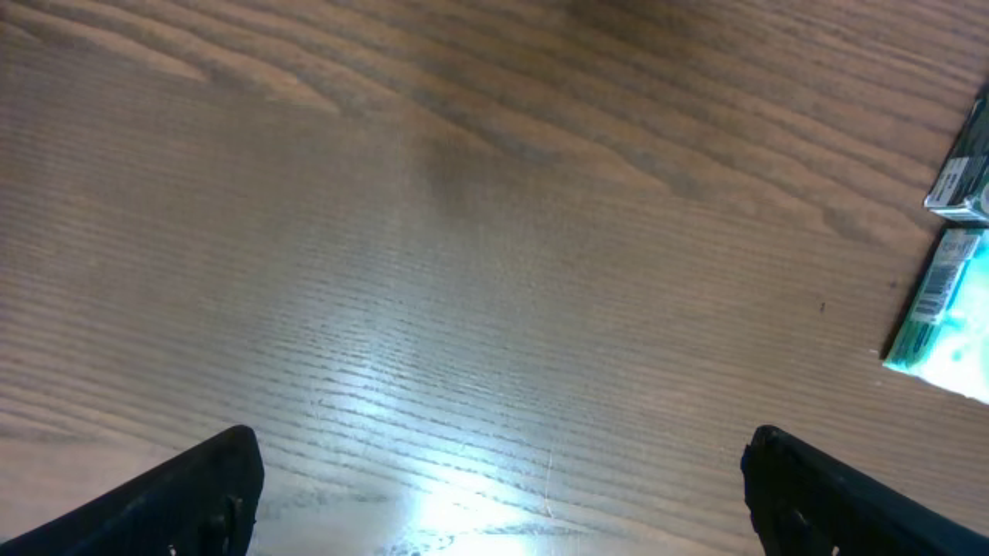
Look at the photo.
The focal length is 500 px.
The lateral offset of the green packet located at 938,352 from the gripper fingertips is 8 inches to the right.
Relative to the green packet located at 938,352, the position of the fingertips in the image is lower.
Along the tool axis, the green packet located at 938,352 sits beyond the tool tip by 5 inches.
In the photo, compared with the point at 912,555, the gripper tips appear higher.
